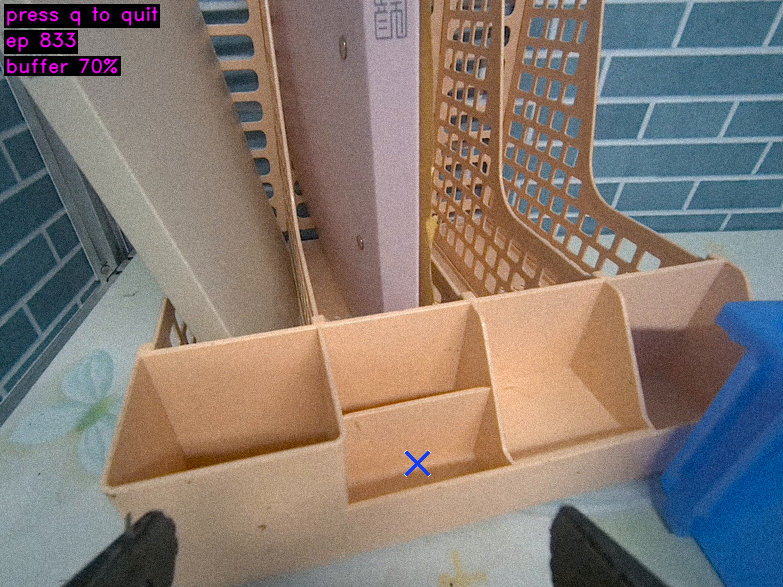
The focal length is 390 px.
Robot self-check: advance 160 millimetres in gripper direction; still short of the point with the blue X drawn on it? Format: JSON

{"value": false}

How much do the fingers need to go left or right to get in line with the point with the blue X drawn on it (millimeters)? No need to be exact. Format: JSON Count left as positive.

{"left_mm": -32}

